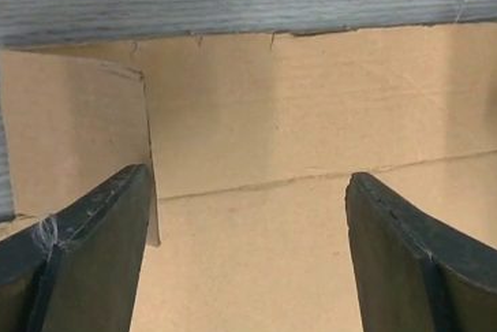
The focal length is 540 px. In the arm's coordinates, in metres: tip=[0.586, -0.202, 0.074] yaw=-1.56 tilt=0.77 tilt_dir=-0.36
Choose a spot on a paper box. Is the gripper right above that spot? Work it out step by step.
Paper box: pixel (254, 126)
Going straight down, the gripper lands at: (198, 133)
Error right in the image ≈ 0.021 m
Error up in the image ≈ 0.002 m
Image right, in the arm's axes = (cos(yaw), sin(yaw)) = (cos(-1.56), sin(-1.56)) = (0.011, -1.000)
Image up, in the arm's axes = (-sin(yaw), cos(yaw)) = (1.000, 0.011)
Move = error right * image right + error up * image up = 0.021 * (0.011, -1.000) + 0.002 * (1.000, 0.011) = (0.002, -0.021) m
Goal = tip + move = (0.586, -0.202) + (0.002, -0.021) = (0.588, -0.223) m
Length of the move = sqrt(0.002^2 + (-0.021)^2) = 0.021 m
Lined up (within 0.02 m)? 0.021 >= 0.02, so no
